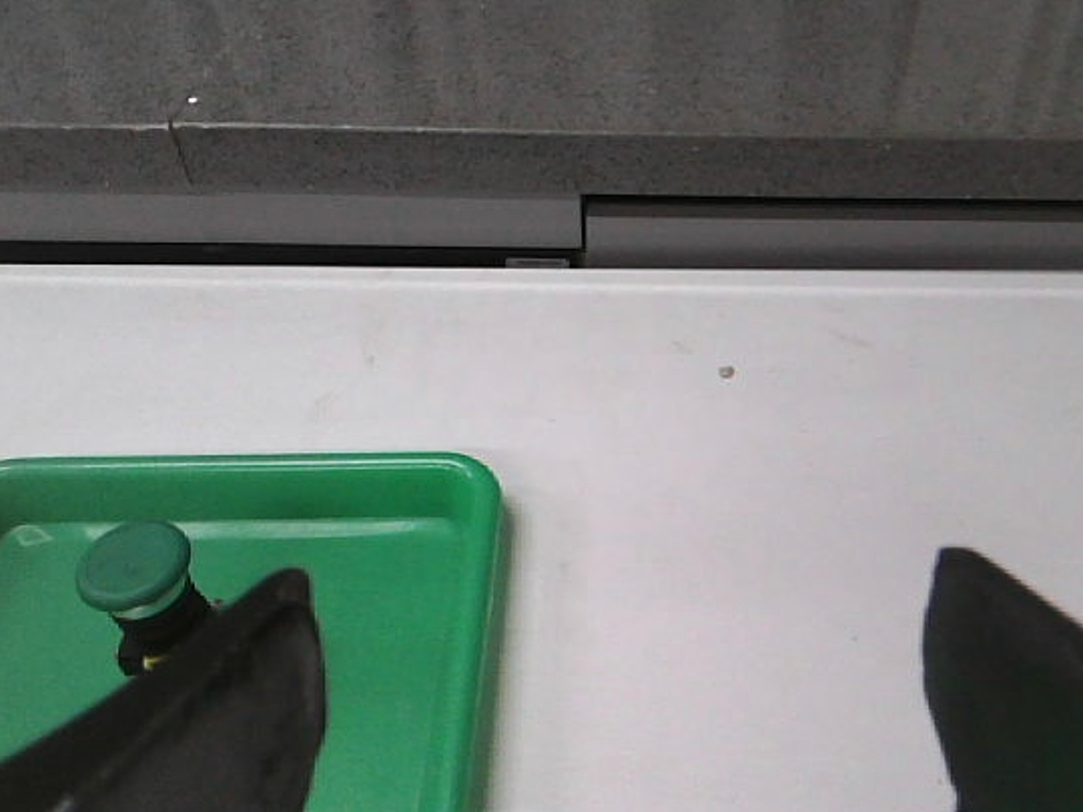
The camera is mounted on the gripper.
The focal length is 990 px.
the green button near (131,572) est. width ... 37 millimetres
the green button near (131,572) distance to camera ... 350 millimetres
